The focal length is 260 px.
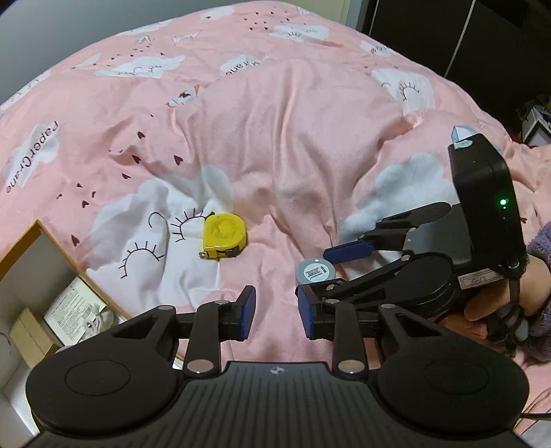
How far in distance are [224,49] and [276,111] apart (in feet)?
1.601

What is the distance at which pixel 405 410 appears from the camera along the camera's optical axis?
40 millimetres

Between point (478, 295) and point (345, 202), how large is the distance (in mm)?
164

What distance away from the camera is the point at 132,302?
0.738 ft

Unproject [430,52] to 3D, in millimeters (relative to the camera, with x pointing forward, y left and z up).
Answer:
(1250, -1098, 1257)

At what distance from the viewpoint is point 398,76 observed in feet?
1.378

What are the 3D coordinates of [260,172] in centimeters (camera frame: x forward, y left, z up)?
(29.4, 1.7, 6.7)

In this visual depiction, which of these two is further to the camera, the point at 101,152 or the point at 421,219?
the point at 101,152

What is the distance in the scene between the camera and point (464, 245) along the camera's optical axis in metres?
0.136

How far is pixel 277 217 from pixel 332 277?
100mm

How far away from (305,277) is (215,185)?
0.526ft

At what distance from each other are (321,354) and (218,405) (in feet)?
0.681

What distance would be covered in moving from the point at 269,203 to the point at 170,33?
0.867m

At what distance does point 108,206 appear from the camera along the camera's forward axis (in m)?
0.255

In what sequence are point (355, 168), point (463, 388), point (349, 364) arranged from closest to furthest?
point (463, 388) → point (349, 364) → point (355, 168)

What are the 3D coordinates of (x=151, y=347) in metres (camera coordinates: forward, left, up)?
(0.065, 0.037, -0.035)

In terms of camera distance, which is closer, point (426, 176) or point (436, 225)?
point (436, 225)

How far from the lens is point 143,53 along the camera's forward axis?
53.1cm

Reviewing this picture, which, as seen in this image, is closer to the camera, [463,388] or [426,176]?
[463,388]

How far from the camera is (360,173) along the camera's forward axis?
0.862ft

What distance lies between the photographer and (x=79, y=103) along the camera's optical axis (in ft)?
1.110

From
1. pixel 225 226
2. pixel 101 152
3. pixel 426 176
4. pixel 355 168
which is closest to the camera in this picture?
pixel 426 176

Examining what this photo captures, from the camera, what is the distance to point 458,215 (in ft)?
0.535
